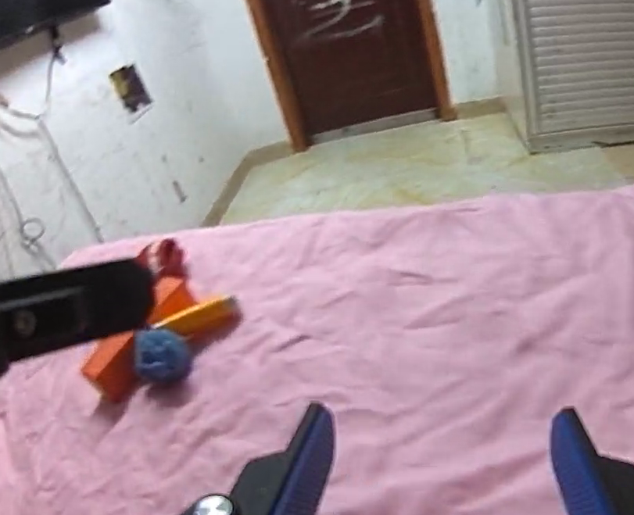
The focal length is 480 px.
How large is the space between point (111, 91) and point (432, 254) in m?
1.716

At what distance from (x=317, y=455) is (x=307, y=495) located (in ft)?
0.039

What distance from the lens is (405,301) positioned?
0.254m

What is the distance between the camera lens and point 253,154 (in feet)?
8.995

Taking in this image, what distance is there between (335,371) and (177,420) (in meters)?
0.093

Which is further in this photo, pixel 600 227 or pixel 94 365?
pixel 94 365

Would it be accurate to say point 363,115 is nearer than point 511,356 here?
No

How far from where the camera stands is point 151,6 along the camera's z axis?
6.228 ft

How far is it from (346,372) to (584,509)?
0.159 metres

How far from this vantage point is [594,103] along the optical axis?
1695mm

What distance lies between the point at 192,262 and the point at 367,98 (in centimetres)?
233.4

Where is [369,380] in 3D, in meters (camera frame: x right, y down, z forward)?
(0.024, 0.057, 0.220)

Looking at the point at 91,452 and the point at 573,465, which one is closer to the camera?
the point at 573,465

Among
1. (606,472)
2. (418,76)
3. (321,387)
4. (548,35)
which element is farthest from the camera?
(418,76)

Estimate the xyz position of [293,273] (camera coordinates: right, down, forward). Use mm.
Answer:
(-15, 10, 315)

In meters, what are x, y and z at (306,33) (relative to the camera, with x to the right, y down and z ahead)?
(-0.114, -1.172, 2.361)

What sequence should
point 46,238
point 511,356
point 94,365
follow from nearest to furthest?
point 511,356 → point 94,365 → point 46,238

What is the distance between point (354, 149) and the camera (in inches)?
97.49

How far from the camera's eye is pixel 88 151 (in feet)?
4.841

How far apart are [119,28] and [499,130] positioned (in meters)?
1.791

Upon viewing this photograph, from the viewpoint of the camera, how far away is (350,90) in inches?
98.50

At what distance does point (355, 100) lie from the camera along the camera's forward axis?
252.9cm

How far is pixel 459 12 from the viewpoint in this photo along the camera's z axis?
211.5cm
